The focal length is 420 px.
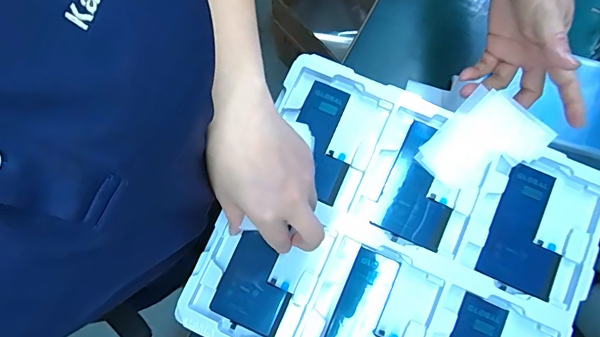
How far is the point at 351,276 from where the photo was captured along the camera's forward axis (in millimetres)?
379

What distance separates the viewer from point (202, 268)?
1.255 feet

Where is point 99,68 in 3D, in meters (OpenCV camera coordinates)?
(-0.083, -0.042, 0.174)

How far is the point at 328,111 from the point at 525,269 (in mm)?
227

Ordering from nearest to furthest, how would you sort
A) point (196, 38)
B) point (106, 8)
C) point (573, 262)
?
point (106, 8) < point (196, 38) < point (573, 262)

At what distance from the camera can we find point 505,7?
1.315 ft

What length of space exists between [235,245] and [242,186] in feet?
0.325

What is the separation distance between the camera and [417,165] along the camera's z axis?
0.393m

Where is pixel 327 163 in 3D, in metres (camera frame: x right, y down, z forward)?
(0.026, -0.004, 0.399)

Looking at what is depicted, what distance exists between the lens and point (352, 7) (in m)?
1.189

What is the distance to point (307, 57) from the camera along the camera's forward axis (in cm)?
41.5

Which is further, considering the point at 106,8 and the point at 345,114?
the point at 345,114

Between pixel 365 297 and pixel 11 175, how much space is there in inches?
11.58

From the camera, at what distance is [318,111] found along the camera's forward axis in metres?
0.410

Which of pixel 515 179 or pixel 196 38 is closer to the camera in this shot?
pixel 196 38

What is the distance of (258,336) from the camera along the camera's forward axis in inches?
14.63

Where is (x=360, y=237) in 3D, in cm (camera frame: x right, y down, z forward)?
(5.5, 6.3, 38.1)

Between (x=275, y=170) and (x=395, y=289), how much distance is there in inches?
6.20

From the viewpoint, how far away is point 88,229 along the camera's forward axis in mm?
193

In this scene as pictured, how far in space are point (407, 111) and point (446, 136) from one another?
4.3 centimetres

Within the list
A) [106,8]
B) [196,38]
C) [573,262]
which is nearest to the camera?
[106,8]

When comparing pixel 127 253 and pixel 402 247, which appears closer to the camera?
pixel 127 253

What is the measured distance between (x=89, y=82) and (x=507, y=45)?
389 millimetres
